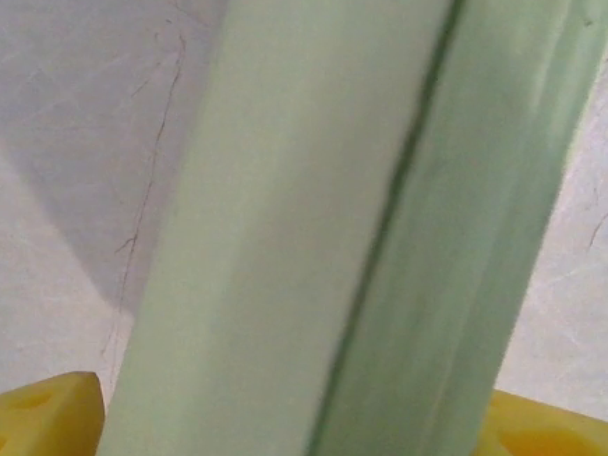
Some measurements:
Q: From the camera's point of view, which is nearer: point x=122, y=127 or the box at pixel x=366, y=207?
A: box at pixel x=366, y=207
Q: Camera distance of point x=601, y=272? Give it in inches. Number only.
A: 6.9
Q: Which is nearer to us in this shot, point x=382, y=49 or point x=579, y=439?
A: point x=382, y=49
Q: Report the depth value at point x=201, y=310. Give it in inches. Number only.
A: 2.3
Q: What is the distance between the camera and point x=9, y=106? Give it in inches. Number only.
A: 6.0
